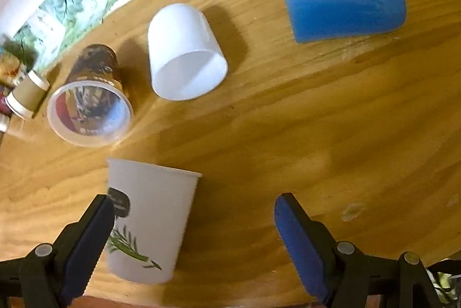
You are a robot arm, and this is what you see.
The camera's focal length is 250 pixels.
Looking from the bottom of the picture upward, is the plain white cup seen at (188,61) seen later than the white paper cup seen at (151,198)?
Yes
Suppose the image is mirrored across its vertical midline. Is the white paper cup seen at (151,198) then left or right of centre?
Right
